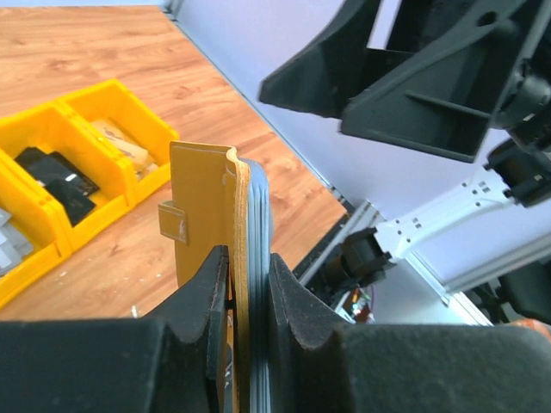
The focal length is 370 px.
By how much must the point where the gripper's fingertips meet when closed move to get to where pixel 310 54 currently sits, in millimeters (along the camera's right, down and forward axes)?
(30, -109, 72)

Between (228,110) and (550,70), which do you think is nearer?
(550,70)

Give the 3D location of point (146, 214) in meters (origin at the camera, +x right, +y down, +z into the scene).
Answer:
(-0.203, 0.013, 0.572)

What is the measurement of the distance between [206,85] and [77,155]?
41.0 centimetres

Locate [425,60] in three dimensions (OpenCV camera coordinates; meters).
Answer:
(0.066, -0.065, 0.168)

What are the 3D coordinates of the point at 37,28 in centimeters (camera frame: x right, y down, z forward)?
(-44.0, -32.9, 65.8)

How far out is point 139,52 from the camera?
0.785 m

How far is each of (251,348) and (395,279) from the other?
2.603 feet

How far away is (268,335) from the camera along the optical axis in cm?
11.8

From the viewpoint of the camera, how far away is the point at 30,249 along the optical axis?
438mm

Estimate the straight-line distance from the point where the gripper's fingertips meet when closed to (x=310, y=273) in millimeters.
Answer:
564

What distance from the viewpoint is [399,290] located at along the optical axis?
32.85 inches

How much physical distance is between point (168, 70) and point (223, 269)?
0.788 metres

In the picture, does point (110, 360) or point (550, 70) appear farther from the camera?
point (550, 70)

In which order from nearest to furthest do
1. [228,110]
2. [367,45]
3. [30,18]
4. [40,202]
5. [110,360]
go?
1. [110,360]
2. [367,45]
3. [40,202]
4. [30,18]
5. [228,110]

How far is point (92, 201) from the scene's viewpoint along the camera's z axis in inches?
19.96

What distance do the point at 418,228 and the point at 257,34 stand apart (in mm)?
625

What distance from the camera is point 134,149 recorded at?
1.993ft

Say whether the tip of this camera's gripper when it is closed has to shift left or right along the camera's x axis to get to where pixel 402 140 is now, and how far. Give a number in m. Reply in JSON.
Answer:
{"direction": "right", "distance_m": 0.070}

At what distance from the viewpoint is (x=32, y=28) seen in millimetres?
650

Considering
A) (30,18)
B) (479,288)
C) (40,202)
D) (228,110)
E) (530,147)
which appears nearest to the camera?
(530,147)

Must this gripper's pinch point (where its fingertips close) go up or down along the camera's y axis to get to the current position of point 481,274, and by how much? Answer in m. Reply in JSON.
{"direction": "down", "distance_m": 0.136}

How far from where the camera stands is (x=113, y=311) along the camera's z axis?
0.463 meters

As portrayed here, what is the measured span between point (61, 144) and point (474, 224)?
82.6 cm

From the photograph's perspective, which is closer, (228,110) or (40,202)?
(40,202)

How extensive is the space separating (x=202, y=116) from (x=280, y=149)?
0.197m

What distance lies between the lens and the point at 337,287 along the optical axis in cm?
68.2
